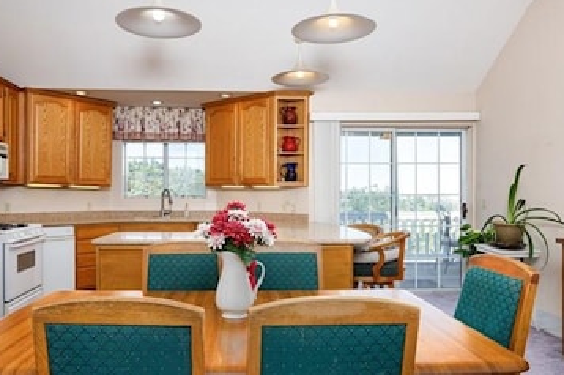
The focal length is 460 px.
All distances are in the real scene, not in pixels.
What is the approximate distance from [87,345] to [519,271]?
55.9 inches

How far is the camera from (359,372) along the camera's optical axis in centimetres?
113

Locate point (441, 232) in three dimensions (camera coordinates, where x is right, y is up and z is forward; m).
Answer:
(1.88, -0.55, 5.58)

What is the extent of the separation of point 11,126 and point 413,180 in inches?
177

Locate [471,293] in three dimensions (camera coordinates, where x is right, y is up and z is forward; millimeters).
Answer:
(770, -439, 1915)

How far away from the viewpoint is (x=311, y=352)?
43.2 inches

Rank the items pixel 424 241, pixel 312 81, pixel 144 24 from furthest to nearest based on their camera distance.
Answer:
1. pixel 424 241
2. pixel 312 81
3. pixel 144 24

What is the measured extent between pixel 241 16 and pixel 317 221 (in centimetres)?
235

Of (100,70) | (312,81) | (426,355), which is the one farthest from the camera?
(100,70)

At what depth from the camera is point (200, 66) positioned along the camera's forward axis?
483 cm

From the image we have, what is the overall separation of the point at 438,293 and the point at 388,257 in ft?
6.71

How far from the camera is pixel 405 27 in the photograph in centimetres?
463

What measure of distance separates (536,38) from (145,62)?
3.73 metres

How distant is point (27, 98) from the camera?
15.9 feet

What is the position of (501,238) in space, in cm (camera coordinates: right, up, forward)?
(187, -45, 406)

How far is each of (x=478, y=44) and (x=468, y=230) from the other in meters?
1.91

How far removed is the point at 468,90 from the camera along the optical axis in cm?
542

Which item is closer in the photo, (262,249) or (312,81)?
(262,249)

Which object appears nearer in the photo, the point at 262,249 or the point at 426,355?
the point at 426,355

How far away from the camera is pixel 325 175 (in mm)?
5294

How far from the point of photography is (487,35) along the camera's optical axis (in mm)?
4791

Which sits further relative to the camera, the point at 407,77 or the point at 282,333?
the point at 407,77

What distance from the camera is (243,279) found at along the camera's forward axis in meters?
1.71
